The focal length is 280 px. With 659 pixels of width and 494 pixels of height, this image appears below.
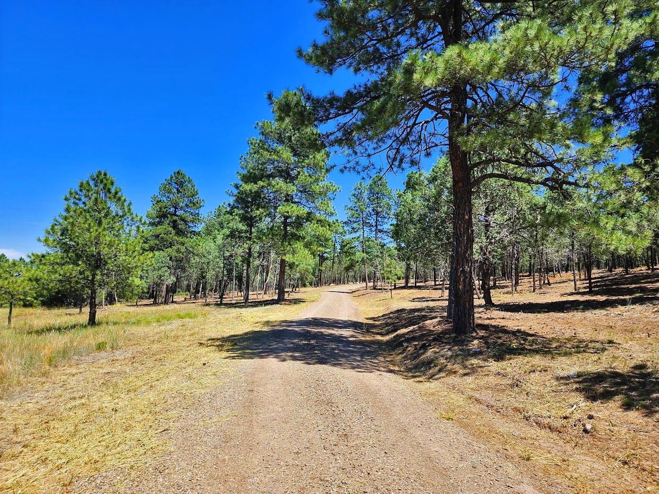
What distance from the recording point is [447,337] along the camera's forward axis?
26.7 feet

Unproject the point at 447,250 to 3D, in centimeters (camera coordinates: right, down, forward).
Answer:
(717, 19, 1722)

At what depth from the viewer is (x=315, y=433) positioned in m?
3.76

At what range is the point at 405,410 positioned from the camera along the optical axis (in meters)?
4.60

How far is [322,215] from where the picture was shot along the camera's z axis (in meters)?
21.7

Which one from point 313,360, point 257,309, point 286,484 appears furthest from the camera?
point 257,309

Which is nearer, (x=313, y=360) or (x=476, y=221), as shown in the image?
(x=313, y=360)

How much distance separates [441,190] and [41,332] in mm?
22616

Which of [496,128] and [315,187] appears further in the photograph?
[315,187]

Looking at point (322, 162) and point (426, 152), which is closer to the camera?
point (426, 152)

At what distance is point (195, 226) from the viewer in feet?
123

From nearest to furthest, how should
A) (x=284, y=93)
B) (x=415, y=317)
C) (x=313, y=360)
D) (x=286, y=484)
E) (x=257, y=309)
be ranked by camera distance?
1. (x=286, y=484)
2. (x=313, y=360)
3. (x=284, y=93)
4. (x=415, y=317)
5. (x=257, y=309)

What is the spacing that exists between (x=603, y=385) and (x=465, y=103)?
715cm

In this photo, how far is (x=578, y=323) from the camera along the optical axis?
9273mm

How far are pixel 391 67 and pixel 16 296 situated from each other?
28646 mm

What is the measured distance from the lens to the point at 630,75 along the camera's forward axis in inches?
376

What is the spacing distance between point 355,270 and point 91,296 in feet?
161

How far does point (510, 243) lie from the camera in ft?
47.4

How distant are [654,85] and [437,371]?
12026mm

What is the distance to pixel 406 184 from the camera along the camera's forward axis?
115ft

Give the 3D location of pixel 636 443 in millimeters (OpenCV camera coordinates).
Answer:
(3550, 2275, 3285)

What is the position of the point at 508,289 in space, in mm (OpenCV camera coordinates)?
(18704, 4440, 29734)

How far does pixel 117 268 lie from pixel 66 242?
2.57 metres
